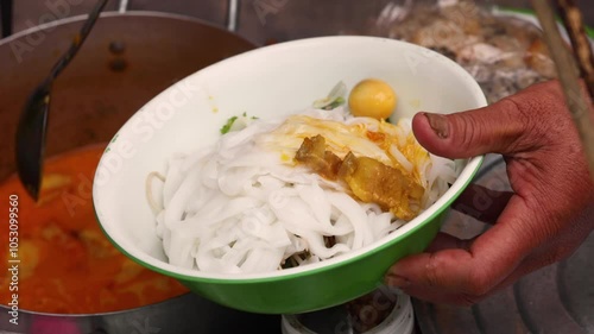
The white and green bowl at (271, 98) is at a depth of 555 millimetres.
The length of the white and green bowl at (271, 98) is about 200 millimetres.
